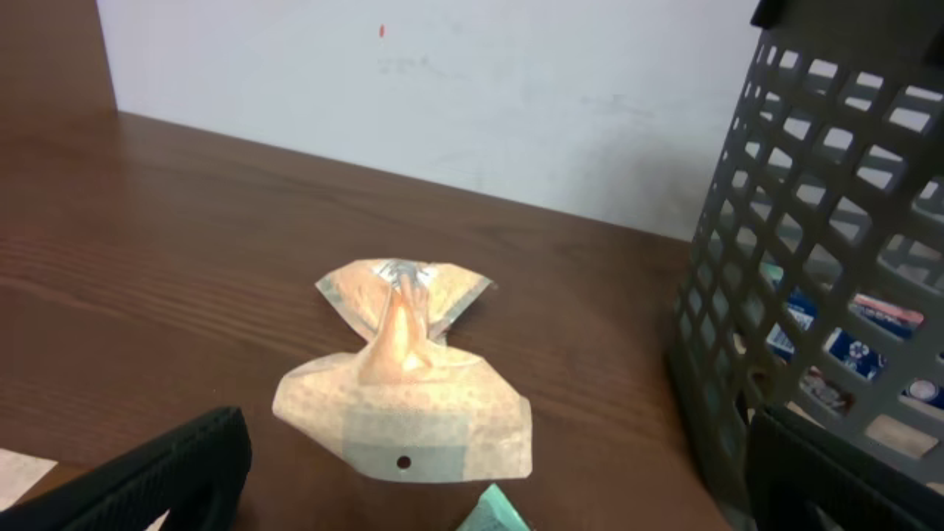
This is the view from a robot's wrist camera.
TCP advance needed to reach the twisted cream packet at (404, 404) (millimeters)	128
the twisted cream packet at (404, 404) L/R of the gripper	left
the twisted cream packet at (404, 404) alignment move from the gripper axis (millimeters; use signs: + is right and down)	[-37, 109]
